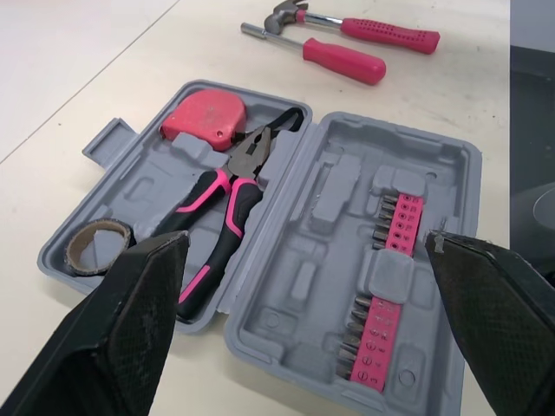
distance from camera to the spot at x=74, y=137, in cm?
30.0cm from the camera.

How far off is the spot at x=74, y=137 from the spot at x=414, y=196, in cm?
My estimate is 28.8cm.

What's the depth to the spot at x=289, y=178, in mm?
About 239mm.

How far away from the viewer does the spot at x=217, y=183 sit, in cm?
Maybe 23.8cm.

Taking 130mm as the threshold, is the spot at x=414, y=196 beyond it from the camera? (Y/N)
Y

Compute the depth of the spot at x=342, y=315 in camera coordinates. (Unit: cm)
I'd estimate 19.5cm.

